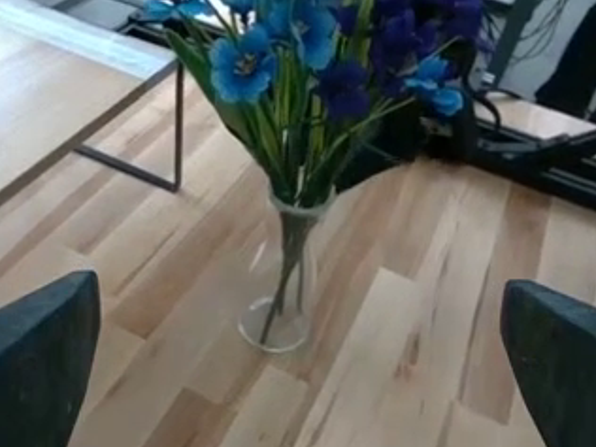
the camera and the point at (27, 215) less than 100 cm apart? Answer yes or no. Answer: Yes.
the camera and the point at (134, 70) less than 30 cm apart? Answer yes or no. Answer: No.
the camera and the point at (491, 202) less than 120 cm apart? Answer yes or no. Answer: Yes.
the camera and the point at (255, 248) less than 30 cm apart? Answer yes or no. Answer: No.
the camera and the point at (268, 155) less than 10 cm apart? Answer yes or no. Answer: No.
